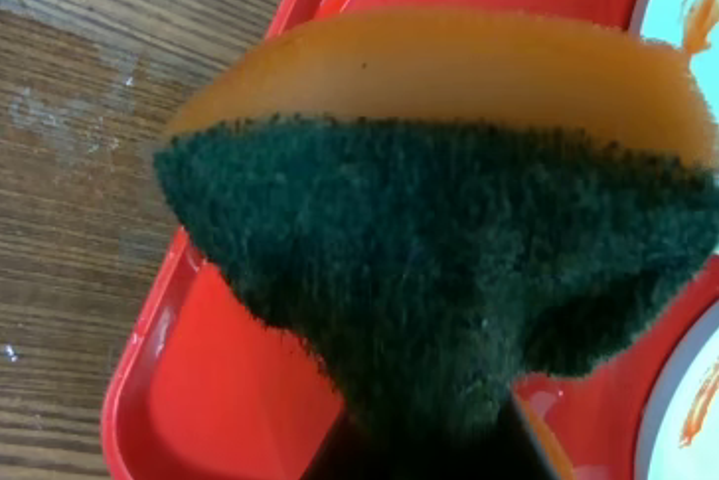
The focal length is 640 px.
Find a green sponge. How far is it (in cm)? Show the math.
Position in the image: (467, 253)
Endpoints: (433, 442), (444, 122)
Span in the image = sqrt((444 - 433)^2 + (442 - 122)^2) = 320 px
Physical span: about 3.2 cm
Depth = focal length * physical span / span in the image = 640 * 3.2 / 320 = 6.4 cm
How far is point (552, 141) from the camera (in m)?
0.060
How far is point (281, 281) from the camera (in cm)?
6.4
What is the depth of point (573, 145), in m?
0.060
